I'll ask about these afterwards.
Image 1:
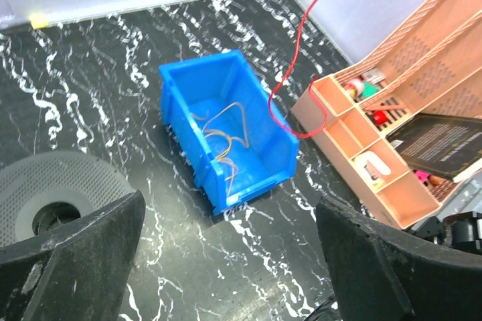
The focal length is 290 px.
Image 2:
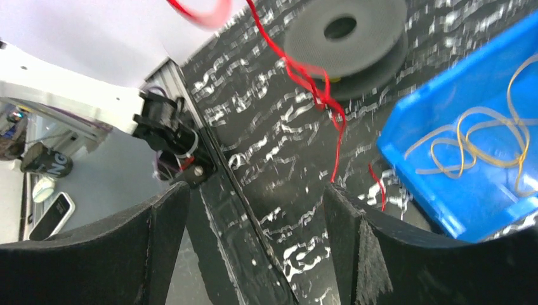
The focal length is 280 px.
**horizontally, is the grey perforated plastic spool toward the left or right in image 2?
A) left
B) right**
B

